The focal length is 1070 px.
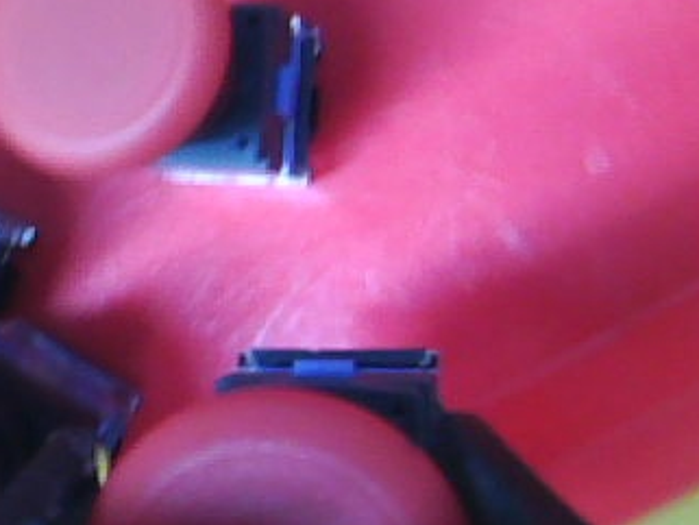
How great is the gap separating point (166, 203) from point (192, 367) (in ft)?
0.114

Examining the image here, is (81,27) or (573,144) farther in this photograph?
(573,144)

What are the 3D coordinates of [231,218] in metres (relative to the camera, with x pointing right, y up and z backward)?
(-0.024, 0.009, -0.221)

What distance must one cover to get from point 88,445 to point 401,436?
33 mm

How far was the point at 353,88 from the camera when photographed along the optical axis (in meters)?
0.217

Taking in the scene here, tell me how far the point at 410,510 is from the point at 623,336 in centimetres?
12.6

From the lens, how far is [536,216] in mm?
211

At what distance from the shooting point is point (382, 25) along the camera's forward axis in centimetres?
21.7

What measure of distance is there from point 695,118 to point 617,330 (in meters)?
0.042

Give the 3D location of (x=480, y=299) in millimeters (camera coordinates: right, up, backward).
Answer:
(25, -7, -212)

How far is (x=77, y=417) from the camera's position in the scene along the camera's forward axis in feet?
0.621

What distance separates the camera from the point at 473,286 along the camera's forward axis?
212 mm

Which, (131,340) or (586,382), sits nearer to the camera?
(586,382)

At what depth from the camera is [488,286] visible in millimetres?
212

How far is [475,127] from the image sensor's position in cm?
21.3

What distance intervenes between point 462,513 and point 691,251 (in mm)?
125

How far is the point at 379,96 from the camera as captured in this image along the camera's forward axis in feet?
0.710

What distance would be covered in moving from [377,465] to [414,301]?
12.6 centimetres

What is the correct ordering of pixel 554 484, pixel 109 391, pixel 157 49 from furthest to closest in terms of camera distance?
pixel 109 391, pixel 554 484, pixel 157 49

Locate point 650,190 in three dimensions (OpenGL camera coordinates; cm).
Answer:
(5.6, 1.4, -20.8)

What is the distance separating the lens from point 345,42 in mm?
218

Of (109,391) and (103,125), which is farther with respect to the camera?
(109,391)

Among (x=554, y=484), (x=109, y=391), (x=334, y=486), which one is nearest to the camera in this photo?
(x=334, y=486)
